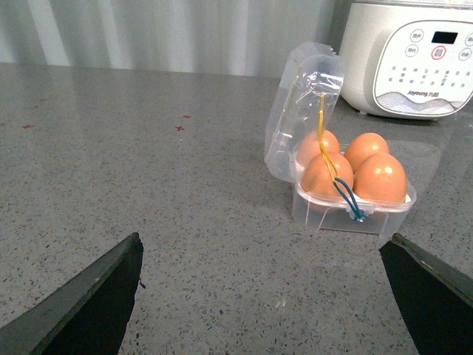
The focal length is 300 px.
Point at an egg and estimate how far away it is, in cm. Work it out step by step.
Location: (380, 177)
Opposite edges: (355, 174), (406, 178)
Span in pixels = sqrt((406 - 355)^2 + (178 - 174)^2) = 51 px
Real span ≈ 3.9 cm
Distance from the camera = focal length * real span / span in pixels = 300 * 3.9 / 51 = 22.9 cm
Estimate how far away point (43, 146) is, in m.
0.355
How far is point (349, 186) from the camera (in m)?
0.234
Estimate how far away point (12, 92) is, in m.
0.526
